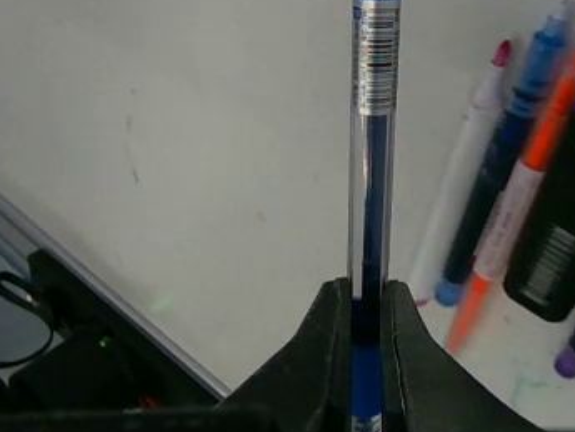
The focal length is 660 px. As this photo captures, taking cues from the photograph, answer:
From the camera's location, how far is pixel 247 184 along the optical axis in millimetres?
305

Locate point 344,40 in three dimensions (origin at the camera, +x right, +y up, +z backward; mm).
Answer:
(20, 62, -226)

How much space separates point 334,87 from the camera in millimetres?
239

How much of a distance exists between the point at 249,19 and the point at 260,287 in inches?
5.51

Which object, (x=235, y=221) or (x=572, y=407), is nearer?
(x=572, y=407)

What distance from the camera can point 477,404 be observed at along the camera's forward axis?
0.270ft

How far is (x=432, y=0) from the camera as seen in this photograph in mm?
194

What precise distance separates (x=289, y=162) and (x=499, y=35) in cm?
11.6

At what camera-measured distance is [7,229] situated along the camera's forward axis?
0.534 m

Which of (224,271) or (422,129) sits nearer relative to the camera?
(422,129)

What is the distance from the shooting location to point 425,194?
233mm

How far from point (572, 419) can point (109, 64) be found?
26.7cm

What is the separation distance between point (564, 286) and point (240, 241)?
173mm

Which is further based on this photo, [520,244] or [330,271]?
[330,271]

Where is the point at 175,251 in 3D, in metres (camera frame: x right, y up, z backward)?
(-0.061, -0.019, -0.381)

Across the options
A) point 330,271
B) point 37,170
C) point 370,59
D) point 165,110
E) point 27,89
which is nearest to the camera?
point 370,59

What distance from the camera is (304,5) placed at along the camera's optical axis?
0.759 feet

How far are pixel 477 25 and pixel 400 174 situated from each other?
0.066 m

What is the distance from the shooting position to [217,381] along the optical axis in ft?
1.378

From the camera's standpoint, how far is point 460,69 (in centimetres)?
19.9

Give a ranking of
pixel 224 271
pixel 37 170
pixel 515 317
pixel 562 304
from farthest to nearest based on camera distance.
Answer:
pixel 37 170, pixel 224 271, pixel 515 317, pixel 562 304

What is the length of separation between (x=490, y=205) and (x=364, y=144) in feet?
0.293

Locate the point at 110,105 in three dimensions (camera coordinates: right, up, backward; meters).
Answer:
(-0.092, 0.059, -0.356)
